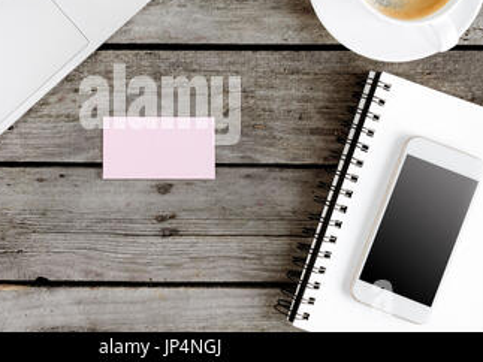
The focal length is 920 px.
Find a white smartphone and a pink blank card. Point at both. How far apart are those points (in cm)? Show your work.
White smartphone: at (417, 229), depth ≈ 72.7 cm
Pink blank card: at (159, 148), depth ≈ 74.5 cm
Gap in the image plane ≈ 21.4 cm
Depth gap = 74.5 - 72.7 = 1.8 cm
Distance = √(gap in the image plane² + depth gap²) = √(21.4² + 1.8²) = 21.5 cm
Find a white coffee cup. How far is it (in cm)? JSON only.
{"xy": [443, 14], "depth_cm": 68.5}
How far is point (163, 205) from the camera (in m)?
0.751
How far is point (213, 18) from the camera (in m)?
0.750
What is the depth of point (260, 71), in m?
0.752
